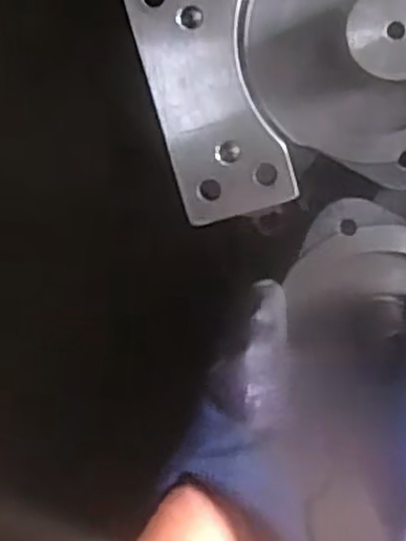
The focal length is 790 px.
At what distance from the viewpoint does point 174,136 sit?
1.386 feet

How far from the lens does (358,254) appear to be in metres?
0.460

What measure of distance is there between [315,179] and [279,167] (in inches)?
3.18

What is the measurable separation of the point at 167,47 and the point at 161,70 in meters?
0.013

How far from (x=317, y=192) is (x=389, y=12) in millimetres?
149

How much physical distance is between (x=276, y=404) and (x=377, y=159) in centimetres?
15.0

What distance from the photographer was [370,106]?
1.458 feet

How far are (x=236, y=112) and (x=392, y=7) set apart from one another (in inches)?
3.86

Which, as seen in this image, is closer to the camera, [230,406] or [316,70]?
[230,406]

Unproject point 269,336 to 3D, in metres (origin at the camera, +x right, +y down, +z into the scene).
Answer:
(0.035, 0.034, 0.419)

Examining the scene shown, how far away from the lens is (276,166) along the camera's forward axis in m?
0.425

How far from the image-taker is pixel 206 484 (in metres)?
0.378

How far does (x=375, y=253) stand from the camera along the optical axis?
1.515 feet

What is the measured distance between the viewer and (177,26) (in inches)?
16.25

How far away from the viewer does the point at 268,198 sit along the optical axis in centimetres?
43.2

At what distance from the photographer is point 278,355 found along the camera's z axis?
0.424m

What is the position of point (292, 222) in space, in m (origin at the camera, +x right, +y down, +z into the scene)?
(0.058, -0.031, 0.509)

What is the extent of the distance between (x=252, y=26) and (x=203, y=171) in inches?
3.49

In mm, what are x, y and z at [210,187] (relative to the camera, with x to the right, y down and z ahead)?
(4, -46, 432)
